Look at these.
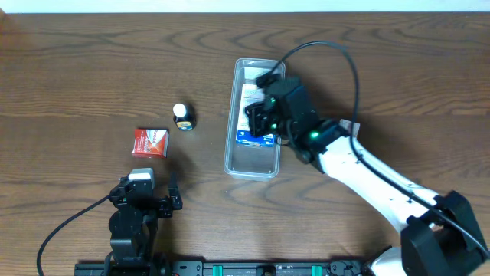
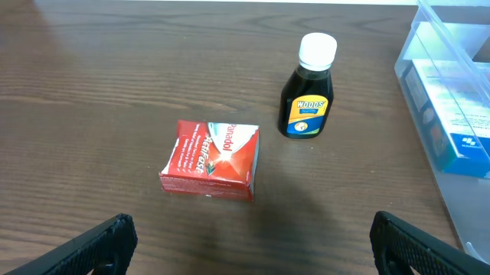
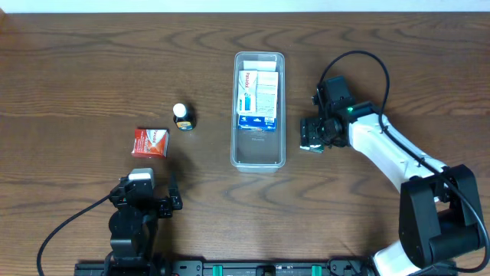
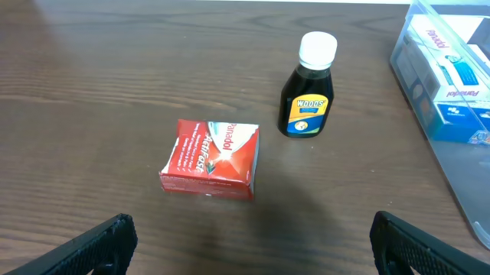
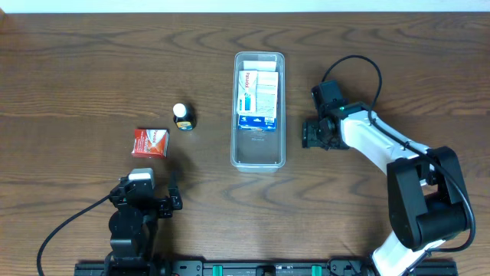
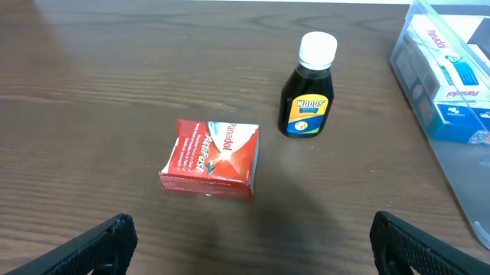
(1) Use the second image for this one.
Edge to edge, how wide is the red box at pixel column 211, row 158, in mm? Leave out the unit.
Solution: 78
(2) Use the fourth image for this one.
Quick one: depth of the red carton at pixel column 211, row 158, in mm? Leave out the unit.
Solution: 223
